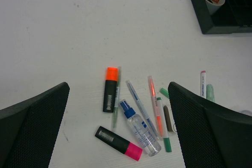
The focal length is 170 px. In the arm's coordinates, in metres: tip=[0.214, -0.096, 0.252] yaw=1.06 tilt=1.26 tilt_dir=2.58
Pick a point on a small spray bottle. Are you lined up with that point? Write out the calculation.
Small spray bottle: pixel (140, 133)
Going straight down, the gripper lands at: (102, 120)
Gap right in the picture ~ 0.080 m
Gap up in the picture ~ -0.025 m
Picture right, in the arm's axes = (cos(yaw), sin(yaw)) = (cos(1.06), sin(1.06)) = (0.489, 0.872)
Picture up, in the arm's axes = (-sin(yaw), cos(yaw)) = (-0.872, 0.489)
Move = gap right * picture right + gap up * picture up = 0.080 * (0.489, 0.872) + (-0.025) * (-0.872, 0.489) = (0.061, 0.058) m
New position = tip + move = (0.214, -0.096) + (0.061, 0.058) = (0.275, -0.038) m
Distance to move = sqrt(0.061**2 + 0.058**2) = 0.084 m
Lined up (within 0.02 m)? 0.084 >= 0.02, so no
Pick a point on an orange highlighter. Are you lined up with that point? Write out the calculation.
Orange highlighter: pixel (110, 89)
Going straight down, the gripper lands at: (102, 120)
Gap right in the picture ~ 0.015 m
Gap up in the picture ~ 0.066 m
Picture right, in the arm's axes = (cos(yaw), sin(yaw)) = (cos(1.06), sin(1.06)) = (0.489, 0.872)
Picture up, in the arm's axes = (-sin(yaw), cos(yaw)) = (-0.872, 0.489)
Move = gap right * picture right + gap up * picture up = 0.015 * (0.489, 0.872) + 0.066 * (-0.872, 0.489) = (-0.050, 0.045) m
New position = tip + move = (0.214, -0.096) + (-0.050, 0.045) = (0.164, -0.051) m
Distance to move = sqrt((-0.050)**2 + 0.045**2) = 0.067 m
Lined up (within 0.02 m)? 0.067 >= 0.02, so no
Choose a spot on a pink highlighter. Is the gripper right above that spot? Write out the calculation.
Pink highlighter: pixel (119, 143)
Going straight down, the gripper lands at: (102, 120)
Gap right in the picture ~ 0.036 m
Gap up in the picture ~ -0.045 m
Picture right, in the arm's axes = (cos(yaw), sin(yaw)) = (cos(1.06), sin(1.06)) = (0.489, 0.872)
Picture up, in the arm's axes = (-sin(yaw), cos(yaw)) = (-0.872, 0.489)
Move = gap right * picture right + gap up * picture up = 0.036 * (0.489, 0.872) + (-0.045) * (-0.872, 0.489) = (0.057, 0.009) m
New position = tip + move = (0.214, -0.096) + (0.057, 0.009) = (0.271, -0.087) m
Distance to move = sqrt(0.057**2 + 0.009**2) = 0.058 m
Lined up (within 0.02 m)? 0.058 >= 0.02, so no
